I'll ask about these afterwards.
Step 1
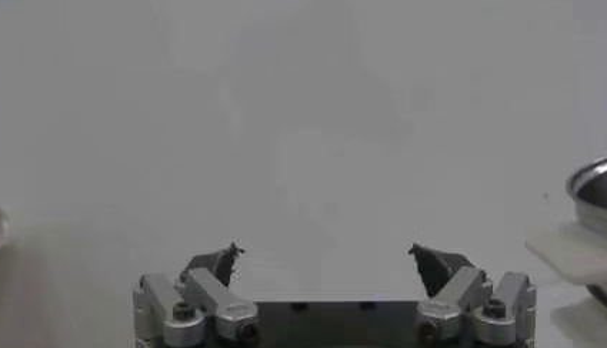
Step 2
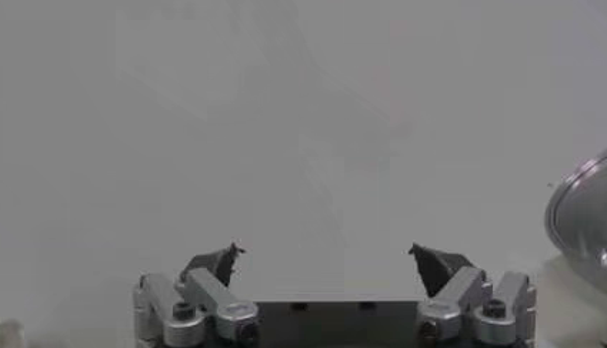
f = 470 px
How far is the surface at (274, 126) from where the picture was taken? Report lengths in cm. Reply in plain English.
The surface at (274, 126) sits about 64.0 cm away.
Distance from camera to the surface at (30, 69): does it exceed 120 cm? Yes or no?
No.
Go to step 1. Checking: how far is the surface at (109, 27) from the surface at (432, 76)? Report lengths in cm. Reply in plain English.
44.9 cm
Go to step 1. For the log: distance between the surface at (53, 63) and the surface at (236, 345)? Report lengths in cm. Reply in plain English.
Around 60.3 cm.
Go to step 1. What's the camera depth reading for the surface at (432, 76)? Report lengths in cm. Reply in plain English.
65.4 cm.
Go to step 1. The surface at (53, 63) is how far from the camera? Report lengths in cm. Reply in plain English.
I'd estimate 62.5 cm.
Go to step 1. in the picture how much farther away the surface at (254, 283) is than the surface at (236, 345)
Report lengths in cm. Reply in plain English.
The surface at (254, 283) sits 53.8 cm further back.
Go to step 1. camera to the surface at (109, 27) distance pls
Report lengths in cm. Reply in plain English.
It's about 62.2 cm away.
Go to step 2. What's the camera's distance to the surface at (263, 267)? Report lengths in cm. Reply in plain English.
Around 67.4 cm.
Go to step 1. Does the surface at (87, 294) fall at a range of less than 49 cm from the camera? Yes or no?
No.
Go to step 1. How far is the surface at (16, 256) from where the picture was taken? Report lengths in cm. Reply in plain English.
I'd estimate 66.9 cm.
